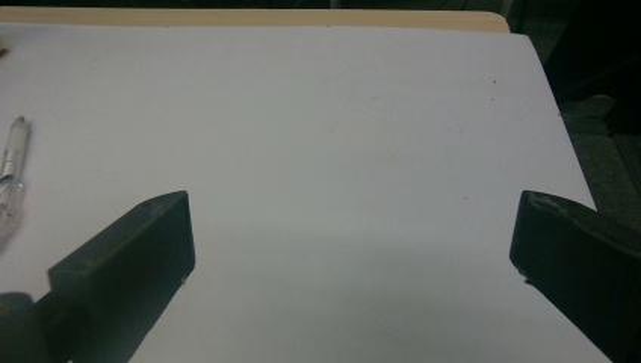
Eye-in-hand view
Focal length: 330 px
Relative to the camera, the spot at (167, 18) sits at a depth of 46.0 cm.
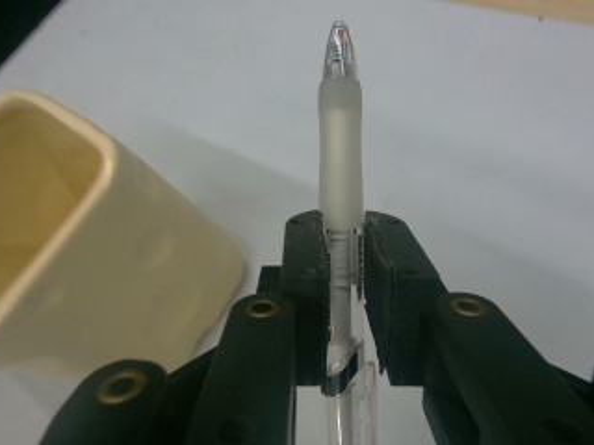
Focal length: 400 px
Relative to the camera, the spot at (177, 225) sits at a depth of 15.0 cm.
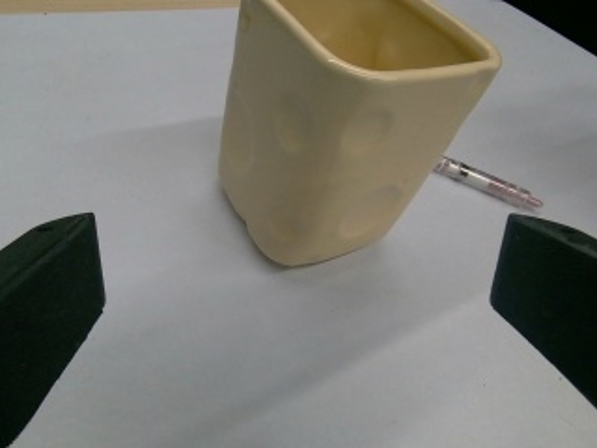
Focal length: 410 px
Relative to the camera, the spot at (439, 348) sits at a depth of 20.0 cm.
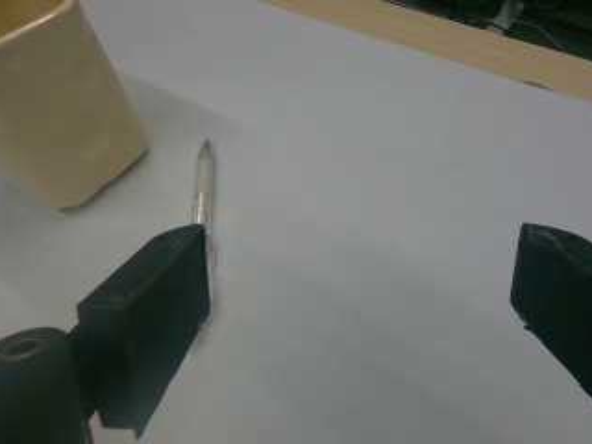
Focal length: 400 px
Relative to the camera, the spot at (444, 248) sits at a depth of 23.6 cm.
